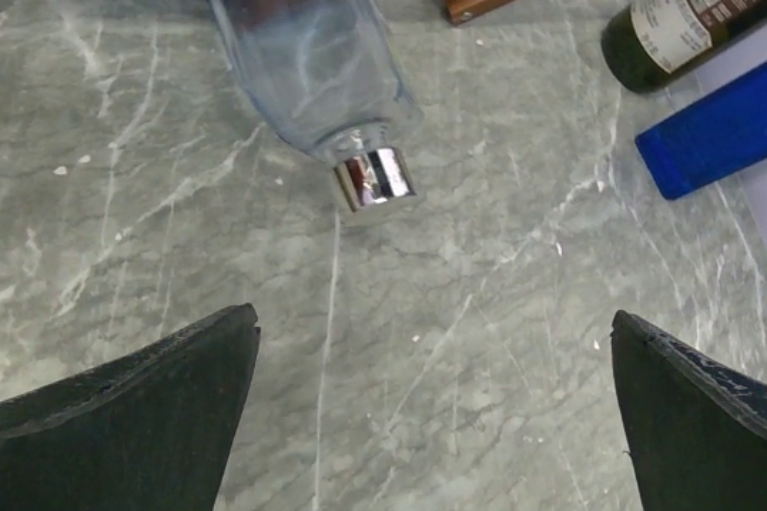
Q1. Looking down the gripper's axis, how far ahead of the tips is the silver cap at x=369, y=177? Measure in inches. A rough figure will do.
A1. That'd be 4 inches.

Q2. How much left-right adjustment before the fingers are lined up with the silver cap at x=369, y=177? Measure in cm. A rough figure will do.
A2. Best guess: 3 centimeters left.

